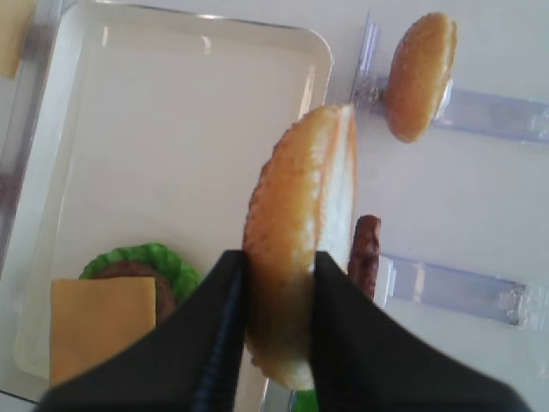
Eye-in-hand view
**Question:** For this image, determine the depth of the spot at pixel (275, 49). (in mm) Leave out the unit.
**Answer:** 374

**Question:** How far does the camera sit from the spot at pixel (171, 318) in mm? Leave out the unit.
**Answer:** 83

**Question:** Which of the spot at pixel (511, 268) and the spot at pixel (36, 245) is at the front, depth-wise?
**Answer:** spot at pixel (511, 268)

